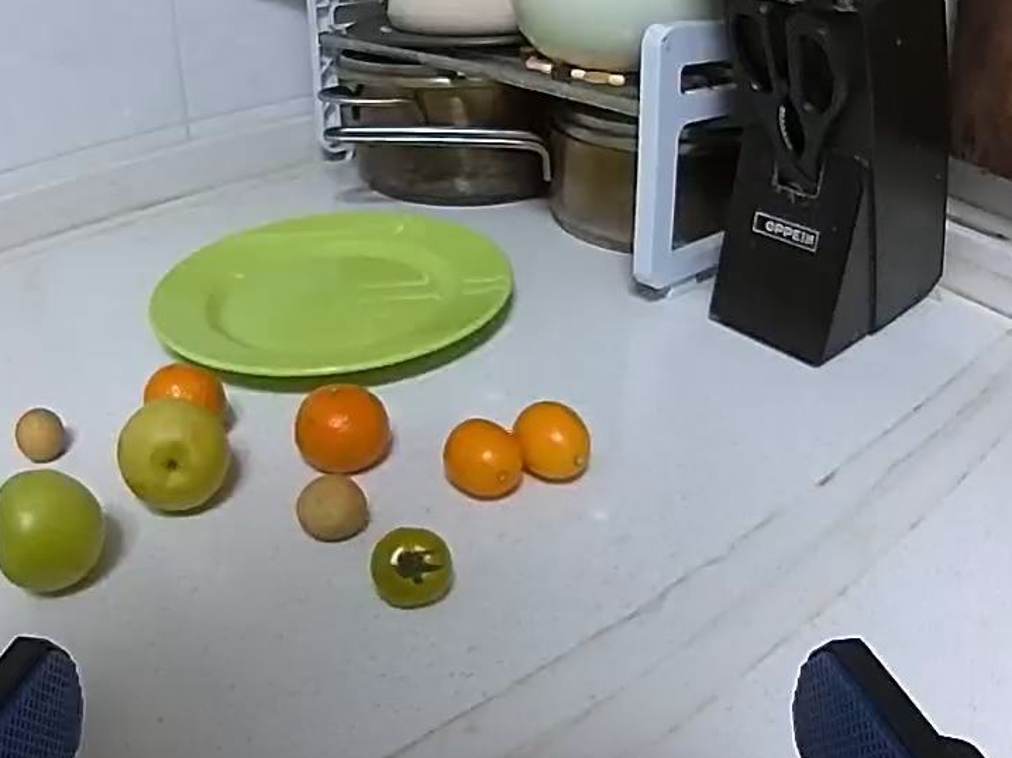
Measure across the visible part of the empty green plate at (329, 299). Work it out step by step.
True span ≈ 22.1 cm
Opposite edges: (148, 304), (514, 287)
Span in the image = √((514 − 148)² + (304 − 287)²) = 366 px
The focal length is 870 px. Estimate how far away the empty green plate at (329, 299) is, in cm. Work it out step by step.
Depth = focal length × true span / span in the image = 870 × 22.1 / 366 = 52.5 cm
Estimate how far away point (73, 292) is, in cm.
57.5
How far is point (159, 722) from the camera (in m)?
0.272
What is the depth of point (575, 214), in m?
0.603
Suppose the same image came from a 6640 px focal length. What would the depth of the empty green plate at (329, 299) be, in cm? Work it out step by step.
Depth = focal length × true span / span in the image = 6640 × 22.1 / 366 = 400.9 cm
